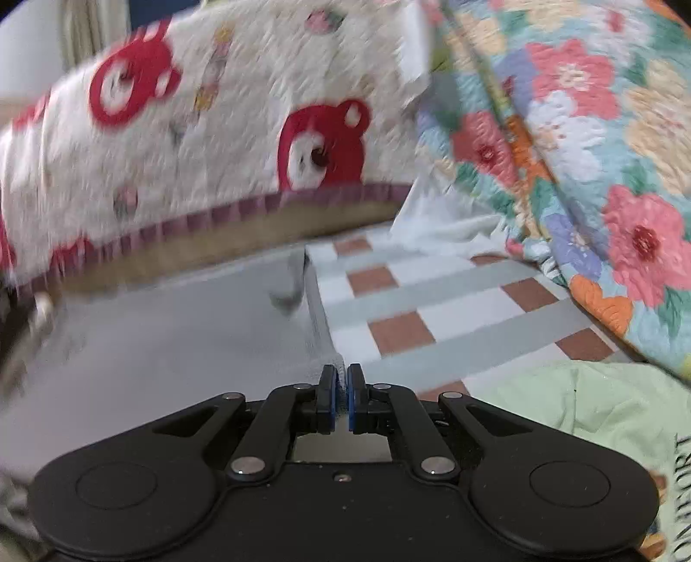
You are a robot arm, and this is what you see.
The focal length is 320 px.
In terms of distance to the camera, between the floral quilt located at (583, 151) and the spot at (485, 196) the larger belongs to the spot at (485, 196).
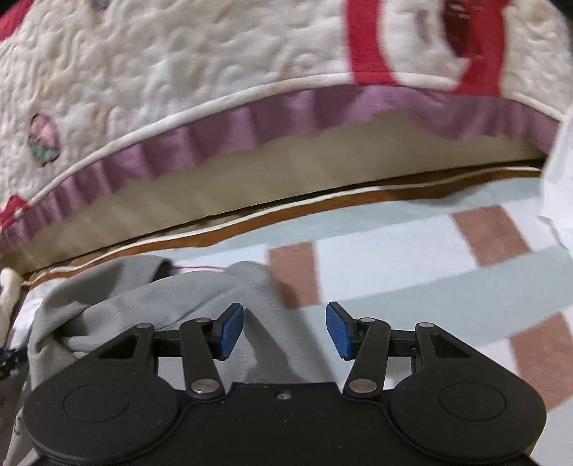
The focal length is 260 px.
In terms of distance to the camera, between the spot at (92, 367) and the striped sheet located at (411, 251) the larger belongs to the striped sheet located at (411, 251).
